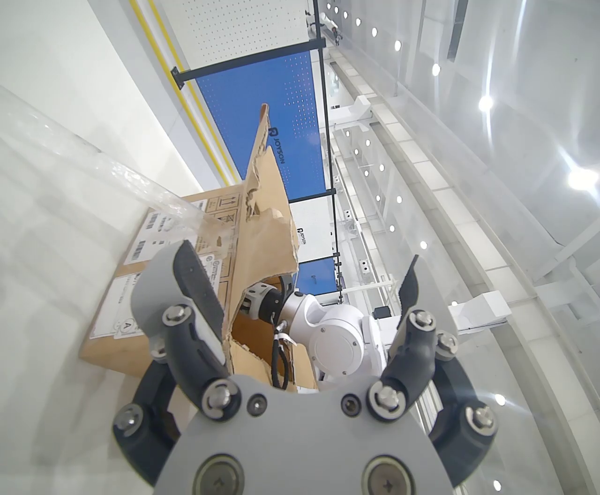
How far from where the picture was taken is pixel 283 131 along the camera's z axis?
7.057 ft

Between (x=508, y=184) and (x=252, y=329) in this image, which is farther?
(x=508, y=184)

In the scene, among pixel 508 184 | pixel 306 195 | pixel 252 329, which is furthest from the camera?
pixel 508 184

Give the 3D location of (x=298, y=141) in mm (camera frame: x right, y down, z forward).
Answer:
(-71, -1076, 2254)

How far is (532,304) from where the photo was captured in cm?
415.6

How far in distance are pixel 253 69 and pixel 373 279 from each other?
6.20 m

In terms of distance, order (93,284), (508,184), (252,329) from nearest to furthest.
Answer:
1. (93,284)
2. (252,329)
3. (508,184)

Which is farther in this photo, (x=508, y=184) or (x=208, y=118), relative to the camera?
(x=508, y=184)

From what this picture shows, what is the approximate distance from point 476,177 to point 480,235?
1.38 m

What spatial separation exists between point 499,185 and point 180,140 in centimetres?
600.8

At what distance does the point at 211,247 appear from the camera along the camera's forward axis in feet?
0.83

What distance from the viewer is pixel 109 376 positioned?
0.774 ft

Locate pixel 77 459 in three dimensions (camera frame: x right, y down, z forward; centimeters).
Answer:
(-21.5, 19.9, 18.2)

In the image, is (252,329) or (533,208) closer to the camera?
(252,329)

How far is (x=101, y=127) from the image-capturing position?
28.7 cm

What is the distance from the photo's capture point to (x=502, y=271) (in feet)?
14.93

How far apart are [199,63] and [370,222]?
6.61 meters

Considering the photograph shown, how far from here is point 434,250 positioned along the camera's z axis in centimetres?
583.7

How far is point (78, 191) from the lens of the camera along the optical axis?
0.801ft

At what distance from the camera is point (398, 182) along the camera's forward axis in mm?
6831

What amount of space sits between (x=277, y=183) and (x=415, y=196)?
273.30 inches

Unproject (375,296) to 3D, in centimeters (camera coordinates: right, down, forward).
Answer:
(217.7, 149.3, 693.0)

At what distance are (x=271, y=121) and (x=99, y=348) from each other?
2.25 metres
